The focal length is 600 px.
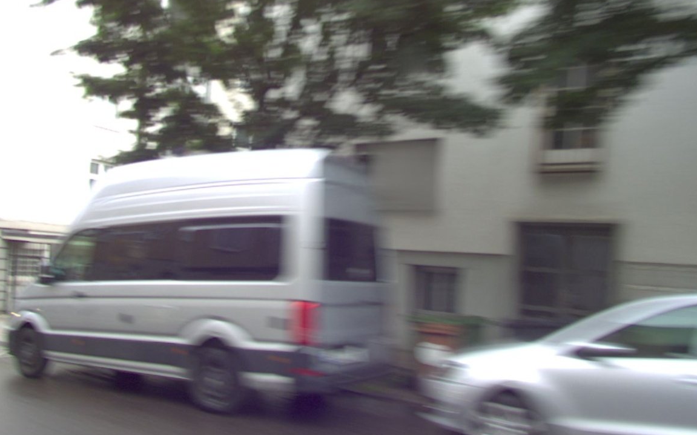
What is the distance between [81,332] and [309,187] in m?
3.74

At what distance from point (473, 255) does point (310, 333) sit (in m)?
6.69

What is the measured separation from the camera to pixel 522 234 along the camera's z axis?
11651mm

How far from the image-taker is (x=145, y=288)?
6936 millimetres

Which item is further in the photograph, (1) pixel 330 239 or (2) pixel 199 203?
(2) pixel 199 203

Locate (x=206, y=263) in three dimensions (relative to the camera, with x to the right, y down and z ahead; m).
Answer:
(-1.57, 0.49, 6.53)

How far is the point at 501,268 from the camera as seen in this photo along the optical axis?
11.7 m

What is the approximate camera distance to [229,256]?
643 cm

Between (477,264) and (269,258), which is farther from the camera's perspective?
(477,264)

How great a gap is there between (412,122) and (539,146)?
3894 mm

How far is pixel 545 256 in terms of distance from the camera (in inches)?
454

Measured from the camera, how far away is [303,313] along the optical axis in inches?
230

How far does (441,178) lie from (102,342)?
25.7 feet

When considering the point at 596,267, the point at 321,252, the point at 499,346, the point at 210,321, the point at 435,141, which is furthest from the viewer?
the point at 435,141

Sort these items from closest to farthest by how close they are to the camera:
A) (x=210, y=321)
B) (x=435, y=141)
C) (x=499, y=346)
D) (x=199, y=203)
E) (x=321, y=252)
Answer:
(x=499, y=346), (x=321, y=252), (x=210, y=321), (x=199, y=203), (x=435, y=141)

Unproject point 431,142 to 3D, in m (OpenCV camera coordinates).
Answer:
(1.62, -1.46, 12.59)

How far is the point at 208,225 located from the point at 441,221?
21.7 feet

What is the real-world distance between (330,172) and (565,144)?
6.47 m

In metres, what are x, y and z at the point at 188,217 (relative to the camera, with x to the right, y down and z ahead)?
(-1.86, -0.01, 6.87)

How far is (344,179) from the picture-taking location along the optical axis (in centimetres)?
645

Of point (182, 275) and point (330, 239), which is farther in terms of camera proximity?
point (182, 275)

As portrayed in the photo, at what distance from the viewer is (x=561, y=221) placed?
11181 millimetres

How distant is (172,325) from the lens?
6593 mm
